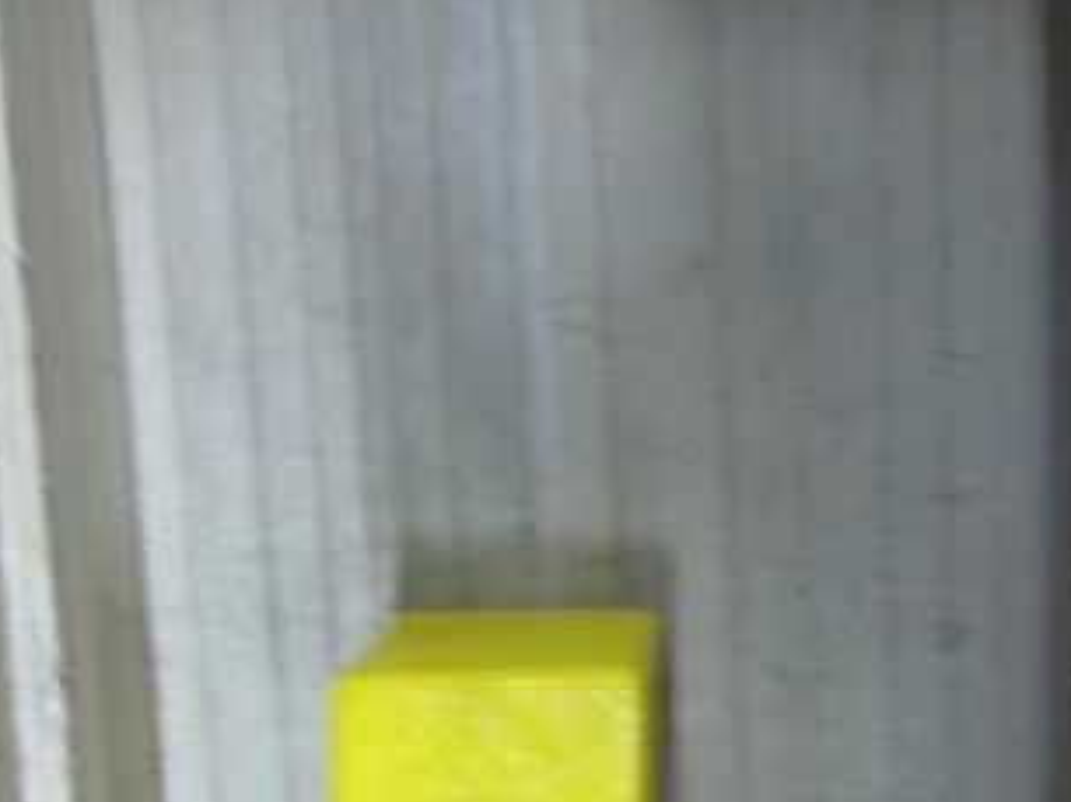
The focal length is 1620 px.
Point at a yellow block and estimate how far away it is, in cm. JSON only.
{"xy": [495, 730], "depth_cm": 24.7}
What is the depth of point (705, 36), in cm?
27.5
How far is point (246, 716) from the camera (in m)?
0.296
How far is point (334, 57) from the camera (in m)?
0.278
